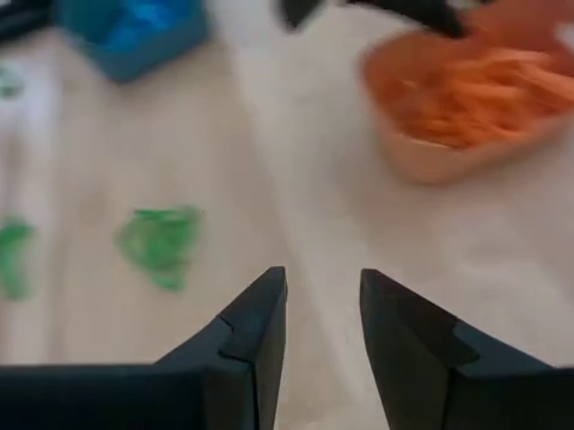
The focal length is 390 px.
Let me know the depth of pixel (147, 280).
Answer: Roughly 29.4 cm.
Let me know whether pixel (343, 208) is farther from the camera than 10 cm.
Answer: Yep.
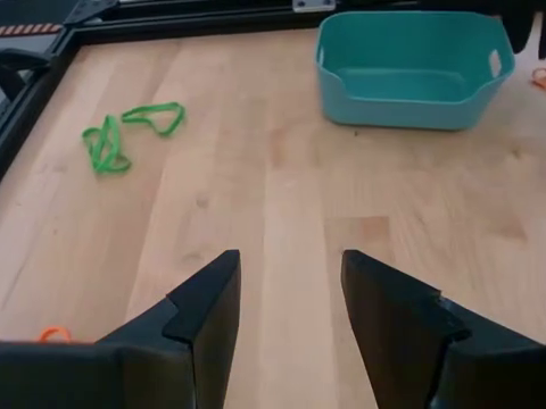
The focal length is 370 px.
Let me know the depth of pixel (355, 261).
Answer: Roughly 10.0 cm.
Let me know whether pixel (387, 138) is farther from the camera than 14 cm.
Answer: Yep.
